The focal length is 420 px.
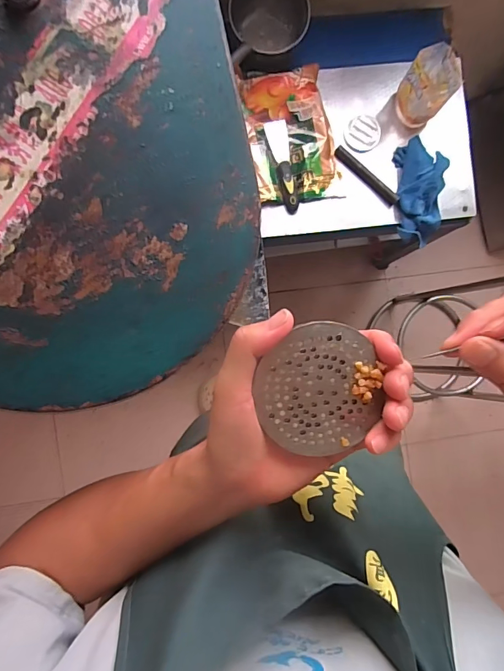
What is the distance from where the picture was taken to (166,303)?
0.307m

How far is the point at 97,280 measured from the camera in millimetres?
303

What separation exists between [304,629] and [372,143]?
999 millimetres

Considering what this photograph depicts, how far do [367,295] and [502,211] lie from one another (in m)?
0.555

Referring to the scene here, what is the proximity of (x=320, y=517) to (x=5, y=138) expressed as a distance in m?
0.350

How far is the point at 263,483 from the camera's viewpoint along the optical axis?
0.879 ft

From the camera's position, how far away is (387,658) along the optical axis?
0.788 ft

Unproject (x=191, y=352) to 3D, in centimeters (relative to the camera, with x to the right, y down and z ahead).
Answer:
(-4.3, 1.3, 31.0)

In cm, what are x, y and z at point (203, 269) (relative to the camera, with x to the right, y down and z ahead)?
(-3.5, -4.7, 31.2)

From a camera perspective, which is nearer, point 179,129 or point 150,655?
point 150,655

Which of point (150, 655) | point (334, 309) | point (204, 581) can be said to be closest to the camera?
point (150, 655)

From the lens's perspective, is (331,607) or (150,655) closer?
(150,655)

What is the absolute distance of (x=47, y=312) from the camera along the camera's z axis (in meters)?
0.295

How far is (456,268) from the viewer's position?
4.776 ft

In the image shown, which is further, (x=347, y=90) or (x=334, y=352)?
(x=347, y=90)

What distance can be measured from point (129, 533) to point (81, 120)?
0.963ft

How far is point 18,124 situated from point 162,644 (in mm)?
345

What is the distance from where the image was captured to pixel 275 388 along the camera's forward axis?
0.256 m

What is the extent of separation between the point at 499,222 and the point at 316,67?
37.04 inches

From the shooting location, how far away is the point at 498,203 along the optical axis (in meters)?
1.497

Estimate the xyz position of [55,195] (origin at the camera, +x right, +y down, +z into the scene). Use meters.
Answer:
(-0.135, -0.096, 0.302)

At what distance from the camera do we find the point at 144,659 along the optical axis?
23.4 cm

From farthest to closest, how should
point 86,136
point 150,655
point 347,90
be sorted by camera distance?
point 347,90, point 86,136, point 150,655
